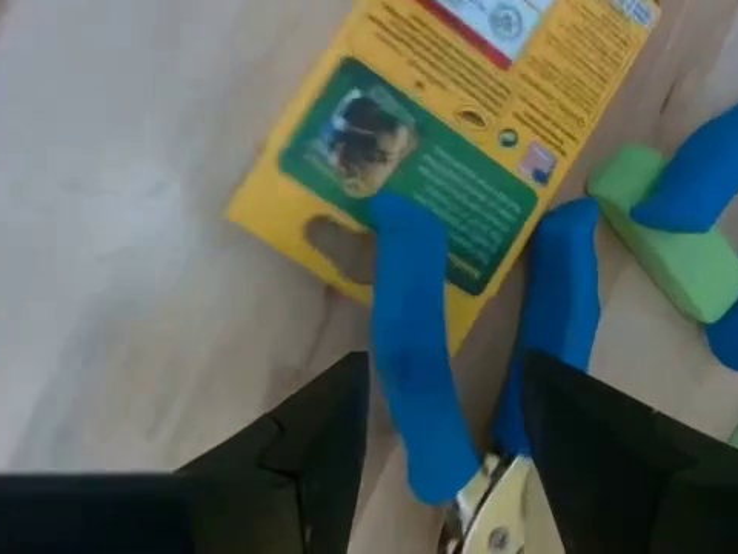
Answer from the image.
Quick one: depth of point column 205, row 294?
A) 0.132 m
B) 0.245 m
A)
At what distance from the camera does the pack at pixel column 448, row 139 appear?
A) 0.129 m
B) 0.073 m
A)
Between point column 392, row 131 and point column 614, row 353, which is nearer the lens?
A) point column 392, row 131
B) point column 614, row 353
A)
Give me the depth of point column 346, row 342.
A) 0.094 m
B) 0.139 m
B)
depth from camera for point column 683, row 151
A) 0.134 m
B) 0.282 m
A)
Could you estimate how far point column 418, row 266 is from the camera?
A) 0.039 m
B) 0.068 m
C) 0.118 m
C)
